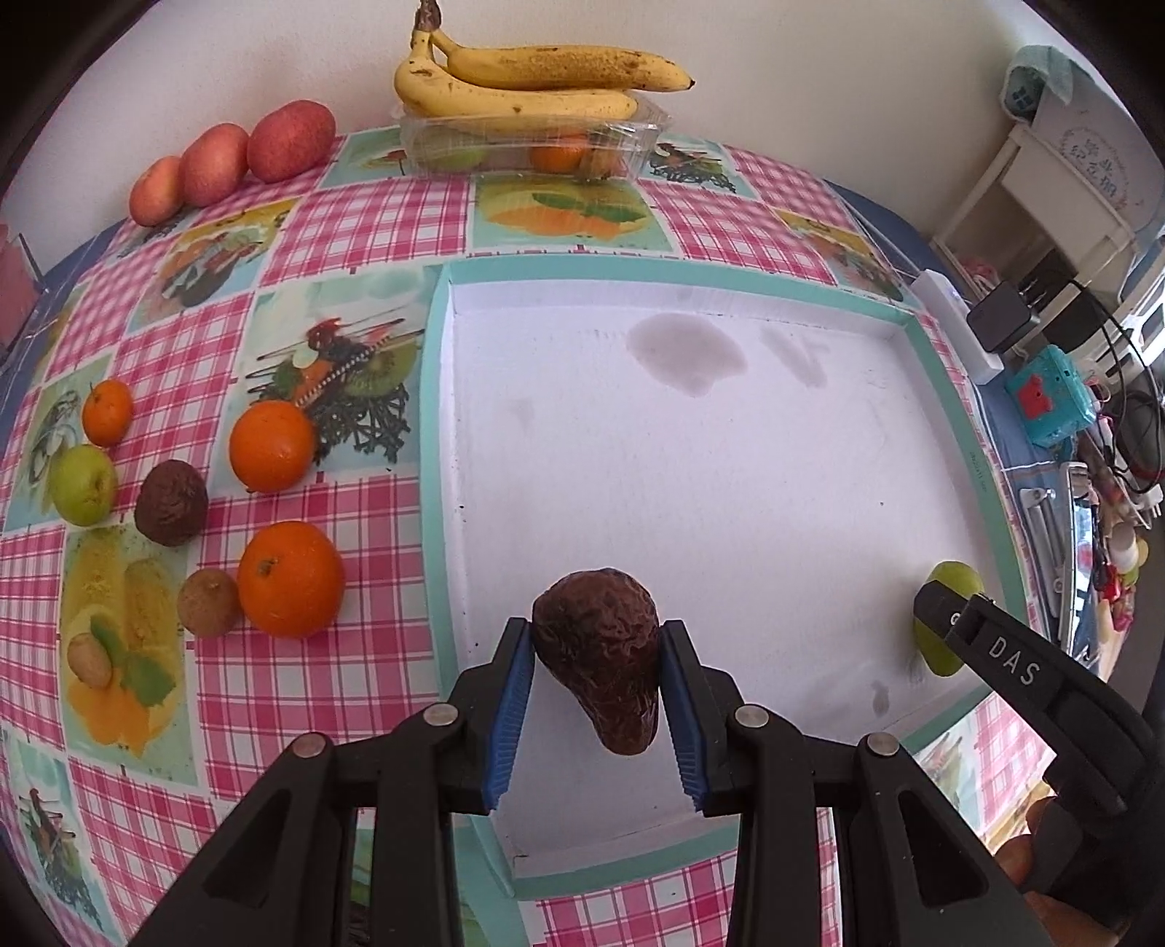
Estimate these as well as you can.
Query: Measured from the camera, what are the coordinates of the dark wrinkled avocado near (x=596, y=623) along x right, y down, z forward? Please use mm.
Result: (2, 26, 105)
